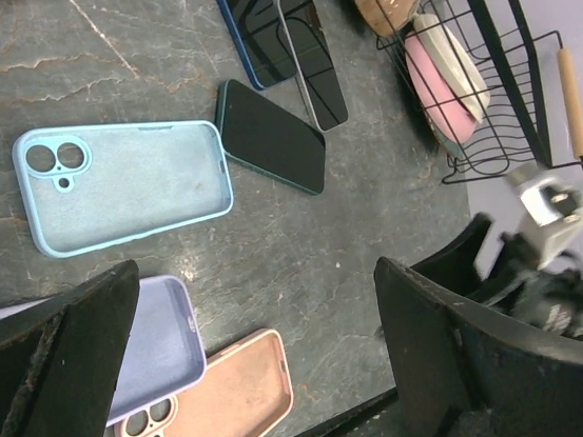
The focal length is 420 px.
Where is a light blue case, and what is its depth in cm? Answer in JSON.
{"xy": [142, 180], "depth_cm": 28.8}
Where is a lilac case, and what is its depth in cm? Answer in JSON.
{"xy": [163, 359], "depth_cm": 27.3}
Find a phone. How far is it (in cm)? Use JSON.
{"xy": [265, 136], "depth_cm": 37.5}
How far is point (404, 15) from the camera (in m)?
0.51
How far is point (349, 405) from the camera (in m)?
0.43
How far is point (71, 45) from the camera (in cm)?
26.5
